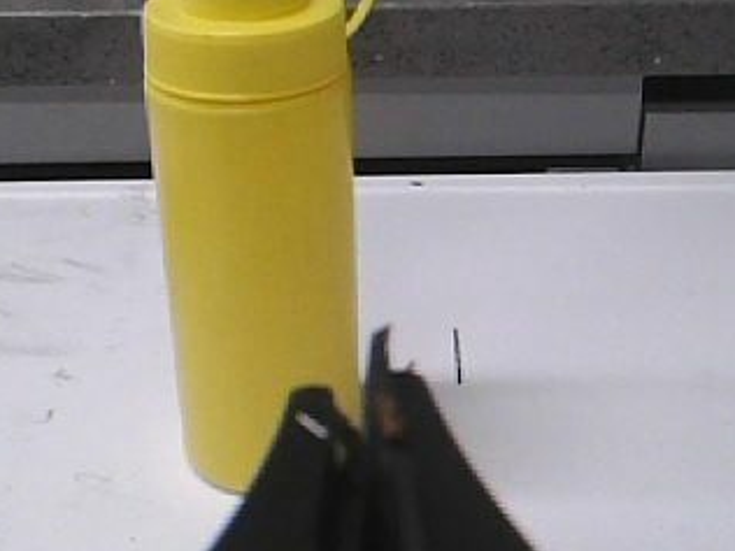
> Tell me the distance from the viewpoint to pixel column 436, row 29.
0.56 m.
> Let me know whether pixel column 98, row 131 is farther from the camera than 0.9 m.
No.
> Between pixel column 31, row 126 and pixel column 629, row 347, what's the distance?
0.33 m.
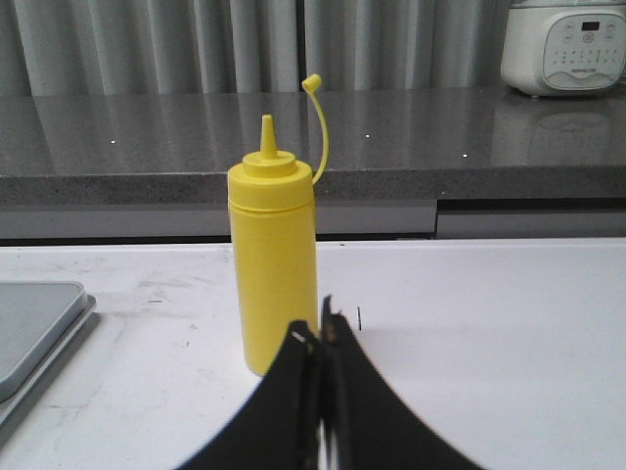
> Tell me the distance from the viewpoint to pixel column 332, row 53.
1.13 m.
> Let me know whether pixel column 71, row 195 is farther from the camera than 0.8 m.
No.
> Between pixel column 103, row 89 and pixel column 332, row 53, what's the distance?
0.56 m.
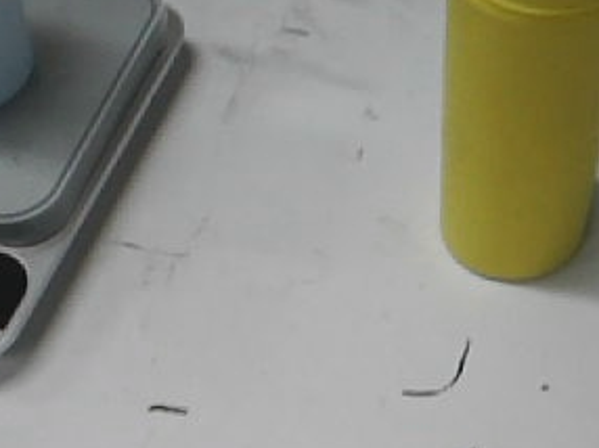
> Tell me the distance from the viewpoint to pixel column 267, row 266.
0.44 m.
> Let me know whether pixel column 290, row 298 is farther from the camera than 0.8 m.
No.
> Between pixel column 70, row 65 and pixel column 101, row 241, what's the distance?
0.08 m.
